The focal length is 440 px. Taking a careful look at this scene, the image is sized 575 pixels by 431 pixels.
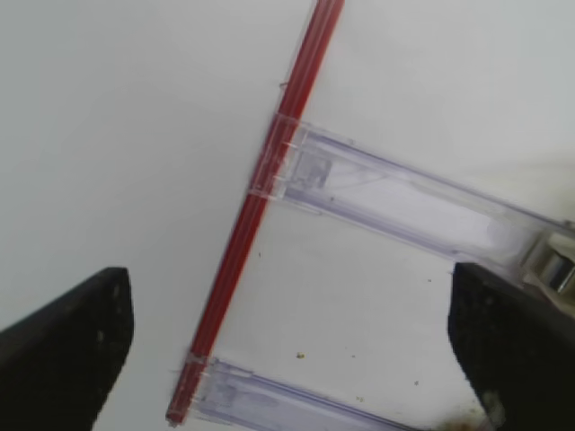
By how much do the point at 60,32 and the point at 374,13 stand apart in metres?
0.13

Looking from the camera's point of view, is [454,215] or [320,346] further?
[320,346]

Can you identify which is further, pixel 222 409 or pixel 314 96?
pixel 222 409

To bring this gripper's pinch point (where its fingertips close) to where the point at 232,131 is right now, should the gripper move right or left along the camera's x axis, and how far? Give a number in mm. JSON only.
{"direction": "left", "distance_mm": 27}

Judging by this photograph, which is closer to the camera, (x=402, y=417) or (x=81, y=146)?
(x=81, y=146)

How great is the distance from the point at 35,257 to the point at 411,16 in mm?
214

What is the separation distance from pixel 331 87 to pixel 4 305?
0.690 feet

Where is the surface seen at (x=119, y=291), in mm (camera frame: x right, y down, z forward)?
(-43, 24, 112)

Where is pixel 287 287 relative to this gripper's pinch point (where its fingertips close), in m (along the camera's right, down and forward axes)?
(-0.001, 0.020, 0.104)

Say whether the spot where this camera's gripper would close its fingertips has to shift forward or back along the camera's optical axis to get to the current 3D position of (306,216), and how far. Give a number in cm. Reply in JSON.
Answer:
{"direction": "forward", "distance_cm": 9.0}

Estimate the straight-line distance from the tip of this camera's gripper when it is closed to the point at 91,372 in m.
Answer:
0.05

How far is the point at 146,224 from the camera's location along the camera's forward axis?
0.718 feet

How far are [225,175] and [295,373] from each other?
0.12 metres

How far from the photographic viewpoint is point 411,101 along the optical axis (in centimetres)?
19.0

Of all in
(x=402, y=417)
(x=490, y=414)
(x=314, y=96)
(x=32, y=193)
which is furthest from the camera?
(x=402, y=417)

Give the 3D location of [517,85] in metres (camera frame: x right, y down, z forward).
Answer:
(0.095, -0.045, 0.185)

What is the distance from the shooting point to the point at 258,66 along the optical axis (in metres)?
0.19

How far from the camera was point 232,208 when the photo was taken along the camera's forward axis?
0.21 metres

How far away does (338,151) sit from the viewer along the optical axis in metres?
0.20

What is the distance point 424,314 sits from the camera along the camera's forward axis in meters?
0.23

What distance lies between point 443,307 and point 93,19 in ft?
0.69

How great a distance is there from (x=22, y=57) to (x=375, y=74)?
155 mm

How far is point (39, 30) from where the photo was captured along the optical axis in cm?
19.1

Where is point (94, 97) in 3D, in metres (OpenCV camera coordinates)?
(-0.087, -0.044, 0.199)

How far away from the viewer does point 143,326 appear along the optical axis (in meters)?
0.24

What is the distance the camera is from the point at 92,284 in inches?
4.12

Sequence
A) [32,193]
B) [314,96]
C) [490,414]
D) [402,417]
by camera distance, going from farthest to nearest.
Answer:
[402,417]
[32,193]
[314,96]
[490,414]
